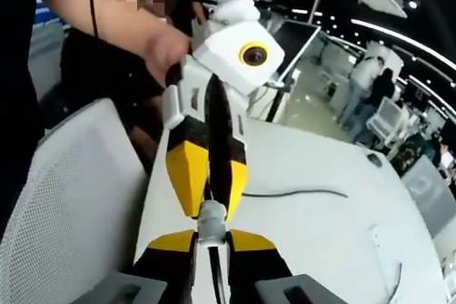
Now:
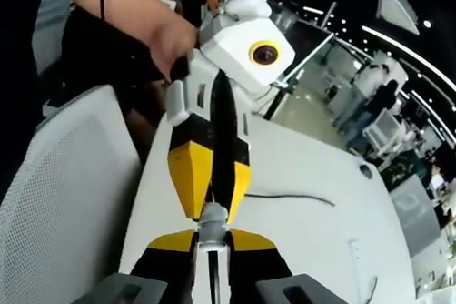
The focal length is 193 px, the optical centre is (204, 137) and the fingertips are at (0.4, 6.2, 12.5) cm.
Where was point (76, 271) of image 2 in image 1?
[88, 282]
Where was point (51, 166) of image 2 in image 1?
[56, 177]
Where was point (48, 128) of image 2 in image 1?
[50, 142]
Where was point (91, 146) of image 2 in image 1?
[94, 159]
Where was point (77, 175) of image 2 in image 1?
[82, 186]
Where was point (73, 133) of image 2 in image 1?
[75, 145]
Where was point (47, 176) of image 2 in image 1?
[53, 187]
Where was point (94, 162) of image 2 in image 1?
[98, 174]
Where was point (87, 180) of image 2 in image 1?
[93, 192]
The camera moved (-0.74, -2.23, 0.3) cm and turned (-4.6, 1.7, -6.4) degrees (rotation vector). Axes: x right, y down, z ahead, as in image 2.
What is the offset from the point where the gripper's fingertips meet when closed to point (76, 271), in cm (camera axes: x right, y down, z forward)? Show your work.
In image 1: (88, 282)
Lens distortion: too large to triangulate
Depth ≈ 17.6 cm
Right of the camera ≈ -18.1 cm
Down from the camera ≈ 18.9 cm
Offset = (right, down, depth) - fingertips = (-18.1, 18.9, 17.6) - (0.4, 6.2, 12.5) = (-18.5, 12.7, 5.1) cm
Is that point where the fingertips would close? no
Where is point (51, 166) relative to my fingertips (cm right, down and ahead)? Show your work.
In image 1: (56, 177)
Lens distortion: too large to triangulate
Depth ≈ 18.9 cm
Right of the camera ≈ -19.9 cm
Down from the camera ≈ 3.6 cm
Offset = (right, down, depth) - fingertips = (-19.9, 3.6, 18.9) - (0.4, 6.2, 12.5) = (-20.3, -2.6, 6.4) cm
Is that point where the fingertips would close? no
